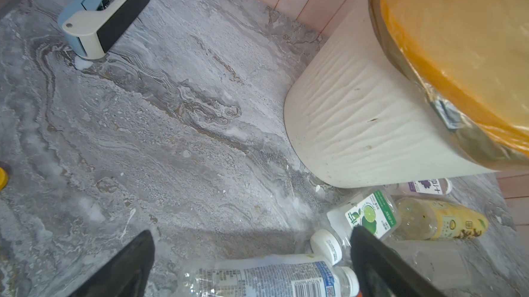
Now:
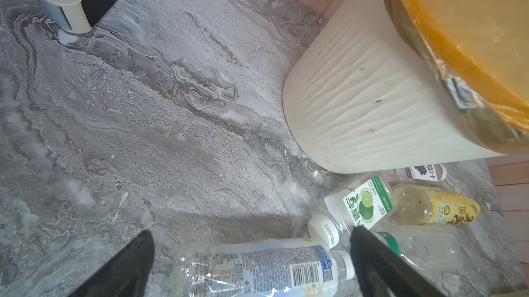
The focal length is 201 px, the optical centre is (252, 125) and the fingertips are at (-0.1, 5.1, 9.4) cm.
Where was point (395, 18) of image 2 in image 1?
[384, 45]
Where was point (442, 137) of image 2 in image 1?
[437, 154]
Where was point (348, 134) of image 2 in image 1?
[347, 150]
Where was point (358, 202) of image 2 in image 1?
[361, 217]
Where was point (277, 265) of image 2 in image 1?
[279, 282]
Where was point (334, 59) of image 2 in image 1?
[332, 79]
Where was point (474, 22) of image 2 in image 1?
[455, 50]
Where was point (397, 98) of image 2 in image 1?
[391, 117]
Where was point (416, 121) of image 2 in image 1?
[411, 139]
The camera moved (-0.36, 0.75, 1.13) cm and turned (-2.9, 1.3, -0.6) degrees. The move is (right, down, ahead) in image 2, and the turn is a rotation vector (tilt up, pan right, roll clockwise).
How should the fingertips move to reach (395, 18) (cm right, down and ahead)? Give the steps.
Match in image 1: (384, 45)
Lens distortion: small, but non-square pixels can throw off triangulation
Estimated depth: about 15.3 cm
Right of the camera: about 11.0 cm
Down from the camera: about -7.6 cm
Offset = (right, down, depth) - fingertips = (11.0, -7.6, 15.3) - (-0.1, 5.1, 9.4) = (11.1, -12.7, 5.9) cm
Would closing now pinch that exact spot? no
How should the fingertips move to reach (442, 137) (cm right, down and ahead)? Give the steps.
Match in image 1: (437, 154)
Lens distortion: small
With the camera's turn undone = (437, 154) rotated by (2.9, -1.3, 0.6) degrees = (427, 145)
Disparity in x = 427 - 442 = -15 px
Pixels from centre = 427 - 252 = 175 px
Depth = (focal length * move right - pixels from centre * move ahead) / disparity = (201 * (-0.36) - 175 * 1.13) / (-15) = (-72.36 - 197.75) / (-15) = -270.11 / (-15) = 18.0 cm
Right of the camera = (x - centre x) * depth / focal length = (442 - 252) * 18.0 / 201 = 17.0 cm
Down from the camera = (y - centre y) * depth / focal length = (137 - 125) * 18.0 / 201 = 1.1 cm
Offset = (right, down, depth) - fingertips = (17.0, 1.1, 18.0) - (-0.1, 5.1, 9.4) = (17.1, -4.0, 8.6) cm
Would closing now pinch that exact spot? no
